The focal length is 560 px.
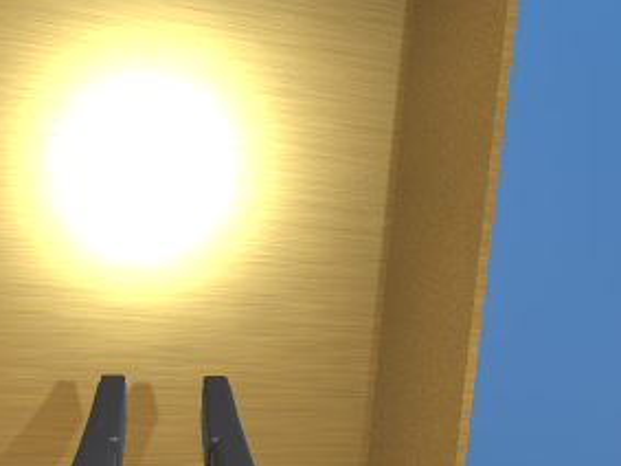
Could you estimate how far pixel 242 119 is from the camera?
0.209 m

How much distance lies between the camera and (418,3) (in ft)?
0.789

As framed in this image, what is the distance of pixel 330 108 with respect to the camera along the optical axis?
0.226 meters

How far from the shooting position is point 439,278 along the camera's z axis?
0.683ft

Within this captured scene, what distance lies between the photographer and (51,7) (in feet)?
0.590

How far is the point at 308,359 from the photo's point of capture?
21.8 cm

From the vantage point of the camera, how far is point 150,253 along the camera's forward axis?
0.191 metres

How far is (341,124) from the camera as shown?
22.8 centimetres

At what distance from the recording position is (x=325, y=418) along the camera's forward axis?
0.724 ft
